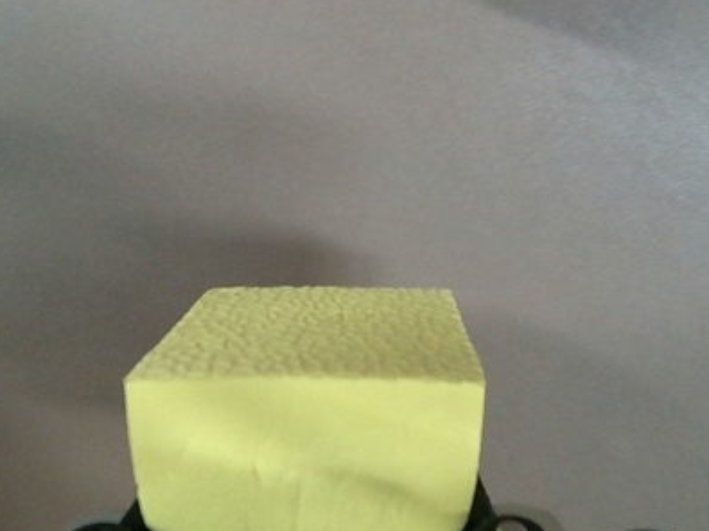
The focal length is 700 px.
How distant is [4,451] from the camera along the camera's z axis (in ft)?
0.799

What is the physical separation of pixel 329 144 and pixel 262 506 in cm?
12.8

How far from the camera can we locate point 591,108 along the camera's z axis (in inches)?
8.44

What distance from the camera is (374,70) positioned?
213mm

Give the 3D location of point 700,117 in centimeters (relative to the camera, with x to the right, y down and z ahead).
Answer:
(10.9, -4.7, 21.3)

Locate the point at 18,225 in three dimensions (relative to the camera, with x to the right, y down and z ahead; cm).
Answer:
(-11.0, -1.3, 22.7)

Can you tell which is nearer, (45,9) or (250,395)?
(250,395)

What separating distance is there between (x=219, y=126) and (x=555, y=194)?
0.109m

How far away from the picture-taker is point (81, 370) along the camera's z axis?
0.235 m

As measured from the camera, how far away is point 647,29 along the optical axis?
20.9cm

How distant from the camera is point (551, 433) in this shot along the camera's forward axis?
23.8 cm

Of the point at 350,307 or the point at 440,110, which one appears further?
the point at 440,110

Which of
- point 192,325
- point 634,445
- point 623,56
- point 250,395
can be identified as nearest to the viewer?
point 250,395

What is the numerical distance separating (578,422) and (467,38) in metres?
0.132

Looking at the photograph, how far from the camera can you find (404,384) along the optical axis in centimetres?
11.1

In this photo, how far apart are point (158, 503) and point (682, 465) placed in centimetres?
18.9

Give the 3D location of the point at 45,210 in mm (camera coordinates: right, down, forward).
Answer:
(-100, -18, 226)

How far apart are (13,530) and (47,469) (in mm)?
27

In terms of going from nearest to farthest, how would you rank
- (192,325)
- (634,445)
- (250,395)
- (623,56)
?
(250,395) → (192,325) → (623,56) → (634,445)

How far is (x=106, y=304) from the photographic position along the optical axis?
230 millimetres

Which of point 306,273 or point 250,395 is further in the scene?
point 306,273

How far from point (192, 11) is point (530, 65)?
107 millimetres

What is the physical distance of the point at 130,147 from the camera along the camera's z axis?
22.0 centimetres
